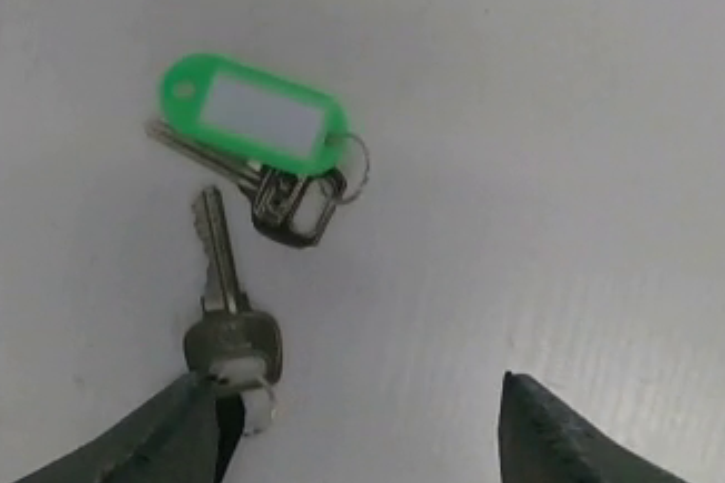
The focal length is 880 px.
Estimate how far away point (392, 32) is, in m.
0.22
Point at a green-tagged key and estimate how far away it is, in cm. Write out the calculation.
Location: (223, 103)
Edge pixels: (161, 83), (344, 145)
Size in pixels = sqrt((344 - 161)^2 + (145 - 83)^2) = 193 px
Actual size: about 4.8 cm
Distance = focal length * actual size / size in pixels = 880 * 4.8 / 193 = 21.9 cm
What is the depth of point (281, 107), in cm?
21.4
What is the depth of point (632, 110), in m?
0.22
